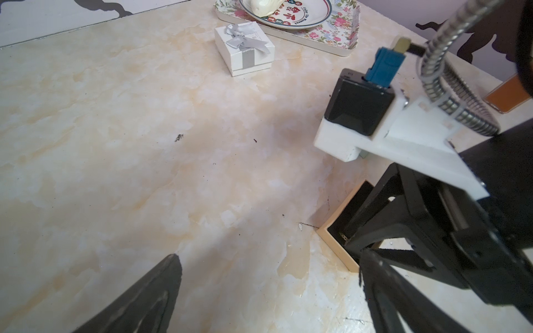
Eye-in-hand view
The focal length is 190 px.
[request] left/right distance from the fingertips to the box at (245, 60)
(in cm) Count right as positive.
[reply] -3.7
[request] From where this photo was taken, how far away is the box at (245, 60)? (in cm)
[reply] 29.2
